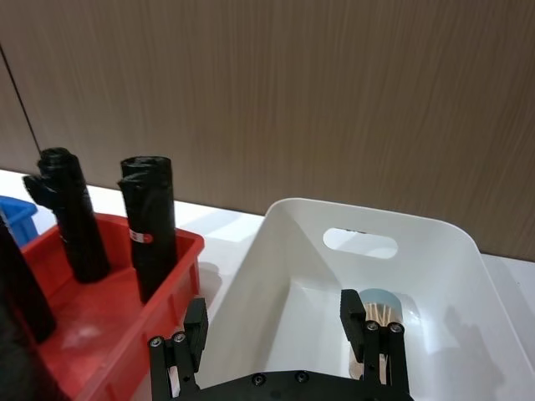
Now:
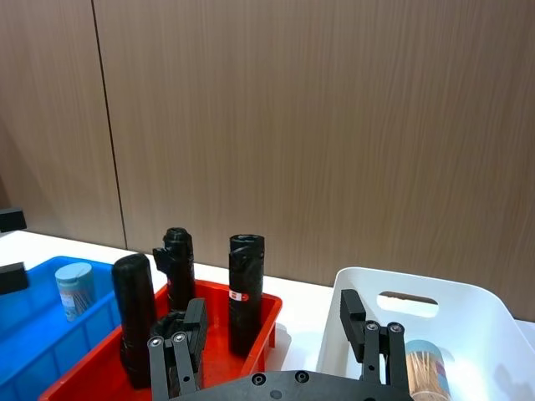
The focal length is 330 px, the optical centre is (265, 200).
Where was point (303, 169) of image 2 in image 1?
[242, 68]
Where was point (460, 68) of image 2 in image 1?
out of view
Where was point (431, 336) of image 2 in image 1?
[388, 281]
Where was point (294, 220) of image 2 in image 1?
[235, 138]
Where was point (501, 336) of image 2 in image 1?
[468, 285]
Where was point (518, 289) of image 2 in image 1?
[497, 221]
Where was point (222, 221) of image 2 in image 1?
[150, 140]
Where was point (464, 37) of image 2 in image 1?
out of view
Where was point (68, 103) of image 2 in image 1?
out of view
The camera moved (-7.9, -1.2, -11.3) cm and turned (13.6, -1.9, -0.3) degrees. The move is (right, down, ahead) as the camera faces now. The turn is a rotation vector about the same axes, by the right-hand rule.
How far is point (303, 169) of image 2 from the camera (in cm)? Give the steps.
Same point in image 1: (242, 68)
Lens distortion: small
Corrected for the turn = (242, 68) rotated by (-13.6, 1.9, 0.3) degrees = (255, 153)
Parallax in x = 255 − 303 = -48 px
Pixels from centre = 255 − 265 = -10 px
Depth = (focal length × move right − pixels from centre × move ahead) ÷ parallax = (330 × (-7.9) − (-10) × (-11.3)) ÷ (-48) = (-2607 − 113) ÷ (-48) = -2720 ÷ (-48) = 56.7 cm
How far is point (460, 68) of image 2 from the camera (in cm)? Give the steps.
Same point in image 1: out of view, so can't triangulate
Depth ≈ 45.5 cm
